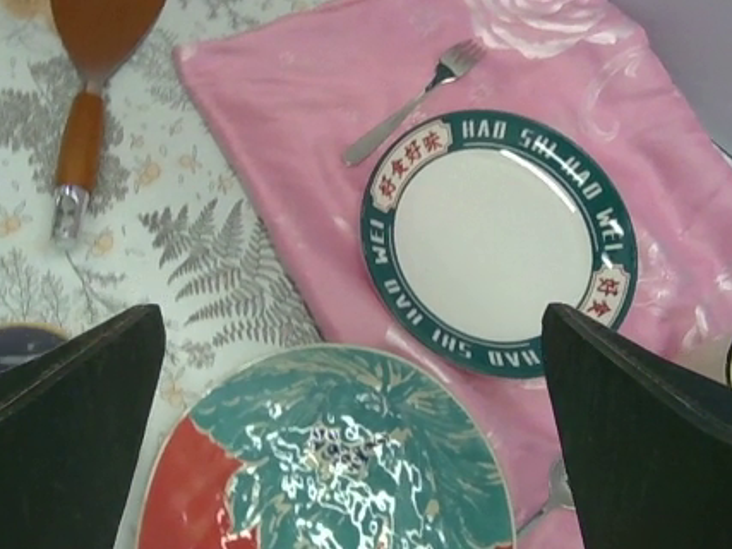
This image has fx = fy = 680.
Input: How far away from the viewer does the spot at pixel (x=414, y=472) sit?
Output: 41.8cm.
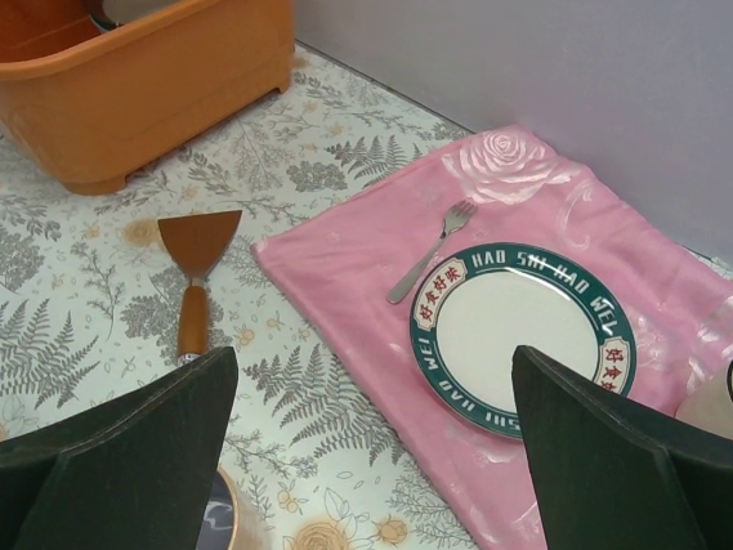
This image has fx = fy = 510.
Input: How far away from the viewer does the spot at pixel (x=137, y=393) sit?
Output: 10.5cm.
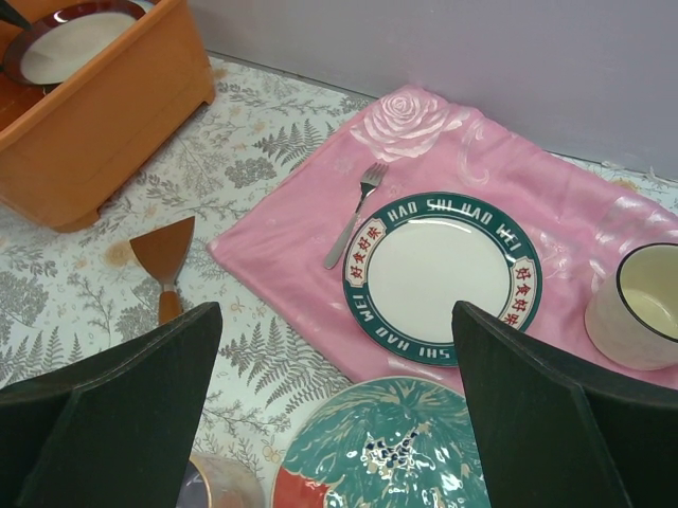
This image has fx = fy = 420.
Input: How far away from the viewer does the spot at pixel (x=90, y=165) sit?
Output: 51.1cm.
